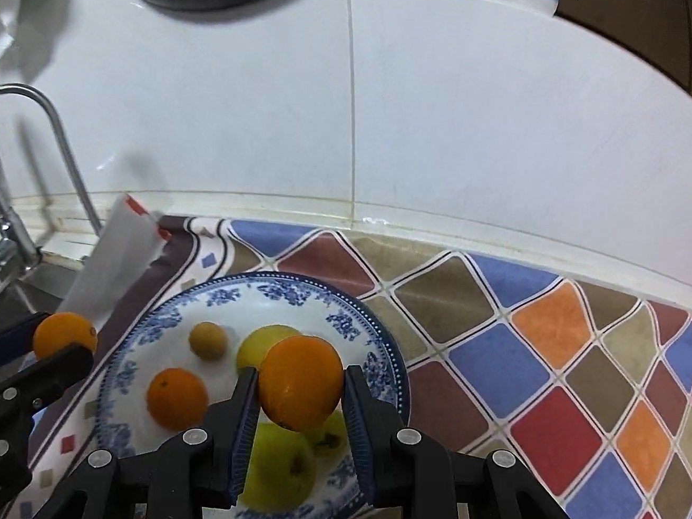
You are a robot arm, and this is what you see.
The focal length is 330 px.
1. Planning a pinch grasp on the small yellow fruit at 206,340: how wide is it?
2.9 cm
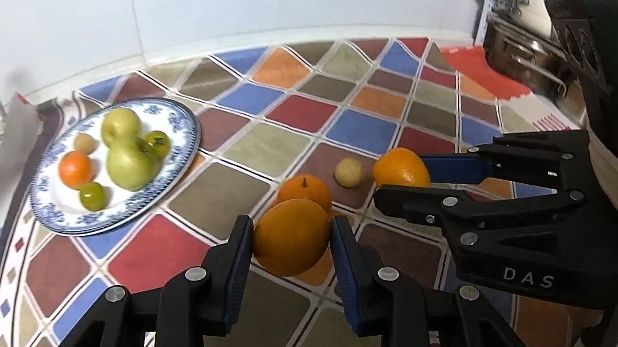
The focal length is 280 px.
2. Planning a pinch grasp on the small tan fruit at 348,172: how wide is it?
2.4 cm
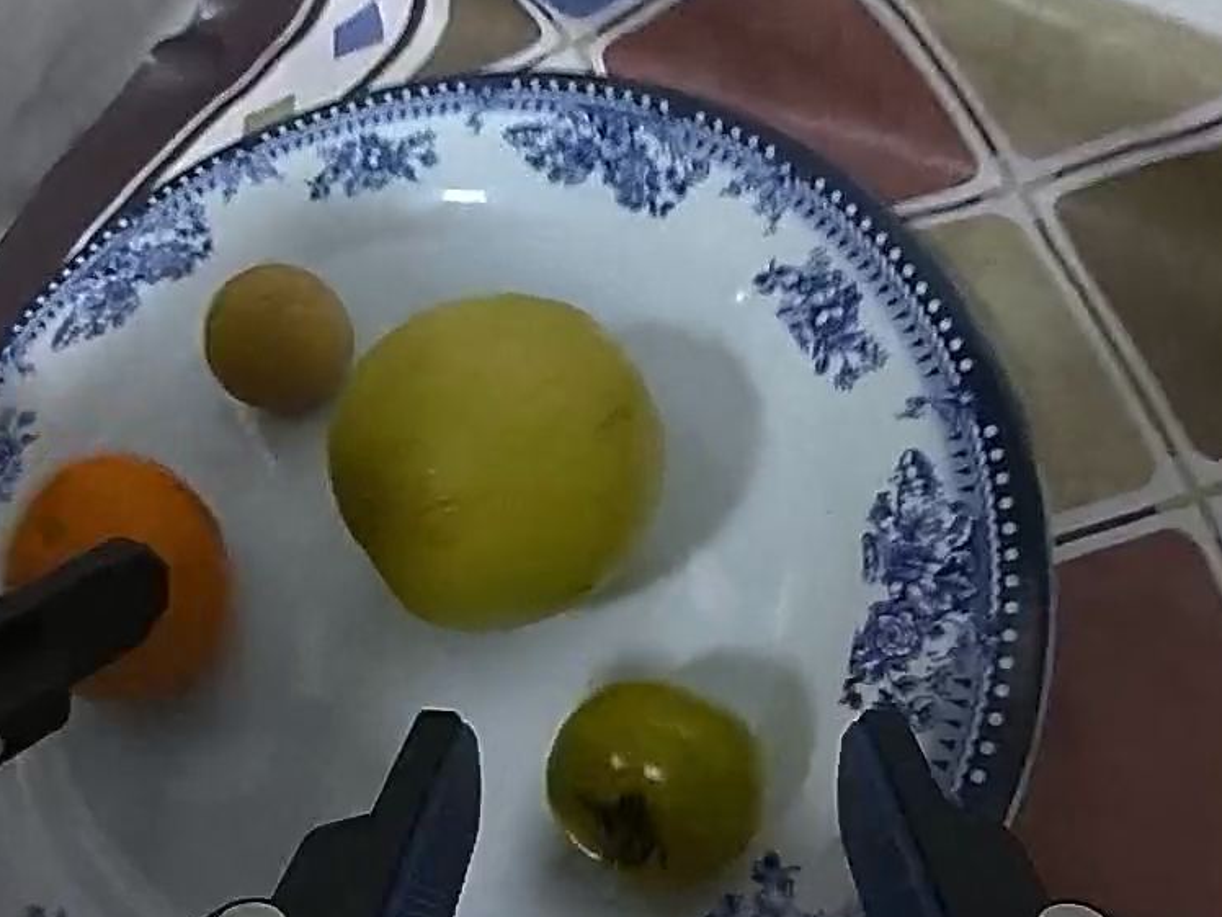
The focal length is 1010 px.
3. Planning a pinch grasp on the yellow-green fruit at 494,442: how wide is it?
4.6 cm
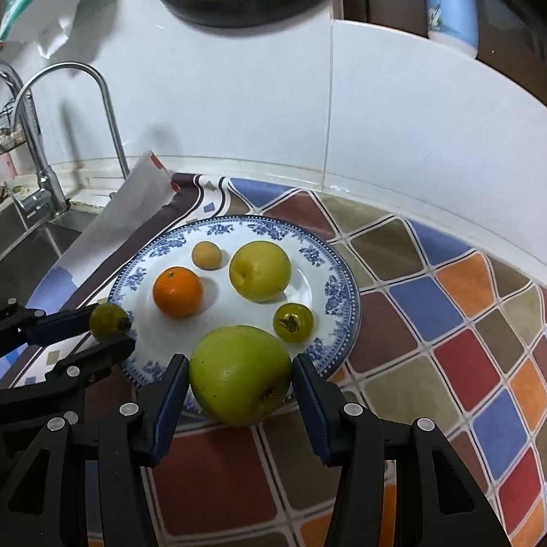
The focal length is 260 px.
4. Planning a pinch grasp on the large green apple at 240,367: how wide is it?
4.5 cm
